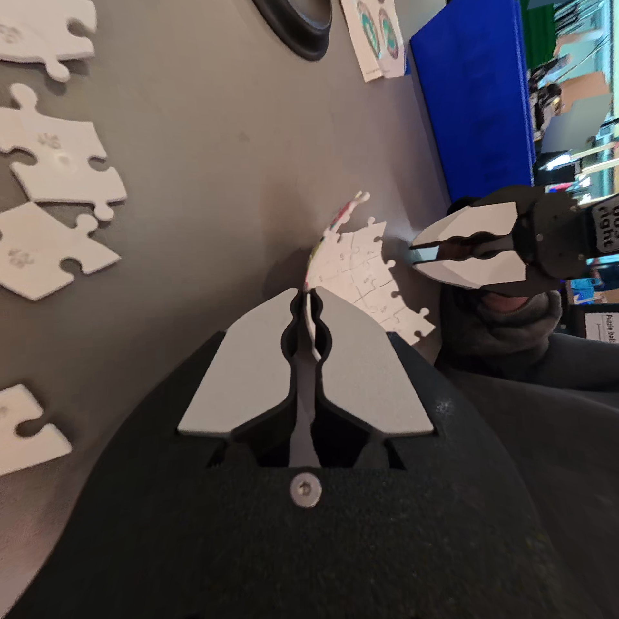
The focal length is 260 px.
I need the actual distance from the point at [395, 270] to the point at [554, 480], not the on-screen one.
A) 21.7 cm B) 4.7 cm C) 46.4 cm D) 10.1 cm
A
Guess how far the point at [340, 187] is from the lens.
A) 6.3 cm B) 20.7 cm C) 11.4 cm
B
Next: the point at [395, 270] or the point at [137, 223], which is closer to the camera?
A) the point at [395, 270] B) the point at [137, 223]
B
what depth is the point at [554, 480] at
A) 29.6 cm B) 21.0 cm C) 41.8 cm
B
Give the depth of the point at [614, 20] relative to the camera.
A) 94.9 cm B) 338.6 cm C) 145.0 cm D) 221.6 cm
B
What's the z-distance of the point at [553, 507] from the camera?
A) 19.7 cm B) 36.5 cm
A
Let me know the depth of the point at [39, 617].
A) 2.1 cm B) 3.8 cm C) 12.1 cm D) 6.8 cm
B
